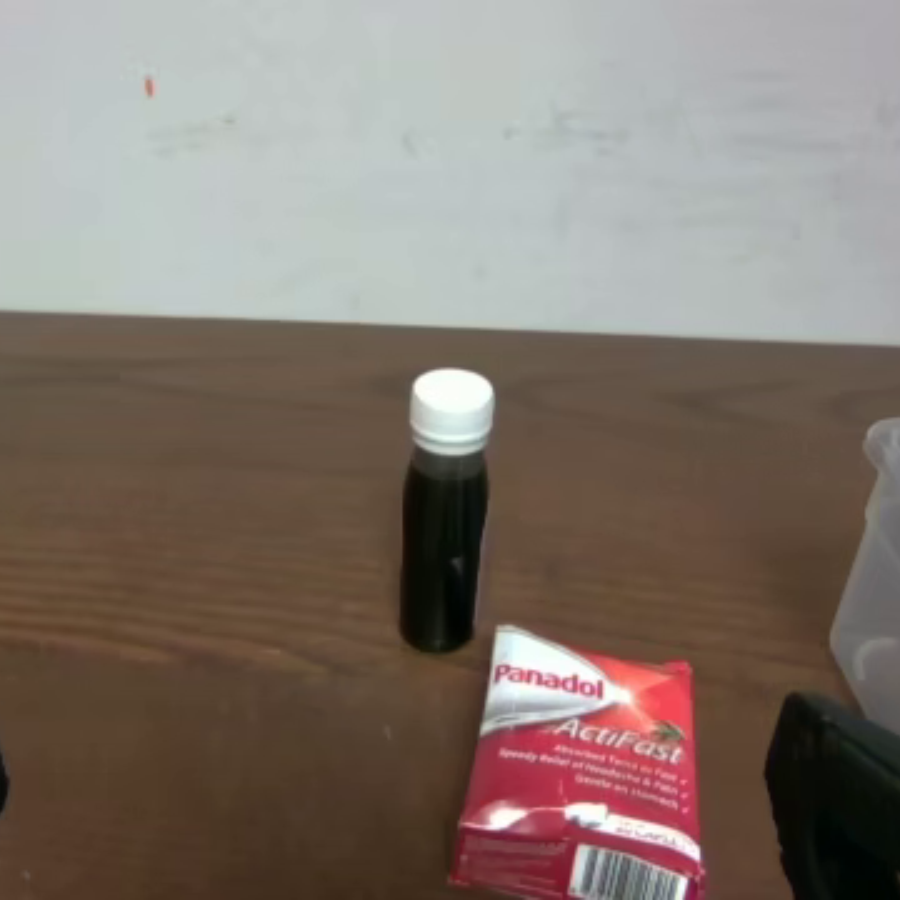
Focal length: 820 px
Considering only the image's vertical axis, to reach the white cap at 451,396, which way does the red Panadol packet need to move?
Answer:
up
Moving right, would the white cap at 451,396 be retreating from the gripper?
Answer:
Yes.
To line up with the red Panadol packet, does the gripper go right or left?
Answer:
right
